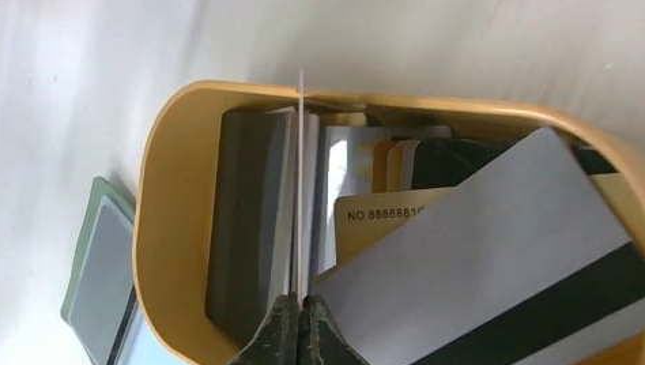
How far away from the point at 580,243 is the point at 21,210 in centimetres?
40.3

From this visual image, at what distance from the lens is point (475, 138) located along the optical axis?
0.595 ft

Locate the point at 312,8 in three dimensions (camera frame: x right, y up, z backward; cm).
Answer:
(-0.4, 6.7, -23.6)

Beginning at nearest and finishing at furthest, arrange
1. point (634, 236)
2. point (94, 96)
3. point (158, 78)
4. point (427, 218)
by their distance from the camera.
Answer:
point (634, 236) < point (427, 218) < point (158, 78) < point (94, 96)

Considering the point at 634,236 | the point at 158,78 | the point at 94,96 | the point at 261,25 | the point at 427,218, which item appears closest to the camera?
the point at 634,236

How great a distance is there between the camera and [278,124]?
207 millimetres

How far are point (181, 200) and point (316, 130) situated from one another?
3.11 inches

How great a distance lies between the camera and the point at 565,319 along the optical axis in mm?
142

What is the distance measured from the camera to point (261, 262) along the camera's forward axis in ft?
0.687

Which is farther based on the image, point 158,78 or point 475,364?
point 158,78

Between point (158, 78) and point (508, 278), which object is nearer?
point (508, 278)

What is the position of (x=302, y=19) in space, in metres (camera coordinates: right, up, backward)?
(-0.008, 0.064, -0.240)

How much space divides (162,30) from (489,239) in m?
0.218

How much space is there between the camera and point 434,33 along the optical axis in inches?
7.82

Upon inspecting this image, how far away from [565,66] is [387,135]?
5.3 centimetres

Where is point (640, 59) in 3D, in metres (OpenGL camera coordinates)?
(0.082, 0.031, -0.157)

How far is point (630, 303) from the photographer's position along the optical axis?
0.136 metres

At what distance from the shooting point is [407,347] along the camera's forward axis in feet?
0.538

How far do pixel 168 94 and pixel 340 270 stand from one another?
165 mm

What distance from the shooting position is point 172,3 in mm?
302

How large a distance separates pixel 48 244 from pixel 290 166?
266 millimetres

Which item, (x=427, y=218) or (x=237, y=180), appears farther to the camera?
(x=237, y=180)

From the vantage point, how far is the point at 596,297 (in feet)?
0.456
